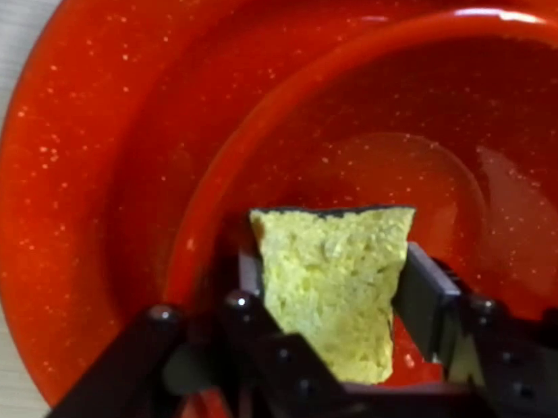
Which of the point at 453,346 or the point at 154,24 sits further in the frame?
the point at 154,24

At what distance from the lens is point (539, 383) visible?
9.5 cm

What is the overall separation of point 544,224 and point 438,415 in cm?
13.2

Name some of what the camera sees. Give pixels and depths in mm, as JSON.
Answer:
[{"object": "sponge", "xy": [335, 299], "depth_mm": 157}]

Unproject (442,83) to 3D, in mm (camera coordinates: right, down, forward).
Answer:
(53, -41, 168)

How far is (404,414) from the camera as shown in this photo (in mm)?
93

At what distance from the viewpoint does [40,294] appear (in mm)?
163

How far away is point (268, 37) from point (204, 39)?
0.023 meters

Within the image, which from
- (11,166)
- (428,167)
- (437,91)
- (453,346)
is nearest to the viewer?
(453,346)

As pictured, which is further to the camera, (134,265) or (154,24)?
(134,265)

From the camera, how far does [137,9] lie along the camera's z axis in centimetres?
14.7

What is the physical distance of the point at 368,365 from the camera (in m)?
0.160

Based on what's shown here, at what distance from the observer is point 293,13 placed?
0.169 metres

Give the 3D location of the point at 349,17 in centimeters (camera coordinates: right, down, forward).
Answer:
(2.4, -6.6, 17.5)

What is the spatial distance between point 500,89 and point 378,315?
84 mm

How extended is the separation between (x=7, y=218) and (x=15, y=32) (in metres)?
0.063

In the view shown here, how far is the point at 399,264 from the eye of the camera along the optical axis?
15.8cm

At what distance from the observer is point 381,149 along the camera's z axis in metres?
0.191
